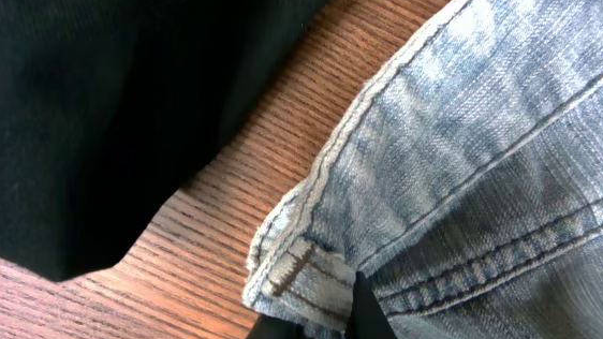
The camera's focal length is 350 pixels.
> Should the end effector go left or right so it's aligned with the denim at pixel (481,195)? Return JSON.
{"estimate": "right"}
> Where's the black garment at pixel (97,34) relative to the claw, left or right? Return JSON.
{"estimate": "left"}
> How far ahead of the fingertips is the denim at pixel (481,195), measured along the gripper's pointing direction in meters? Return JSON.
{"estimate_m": 0.013}
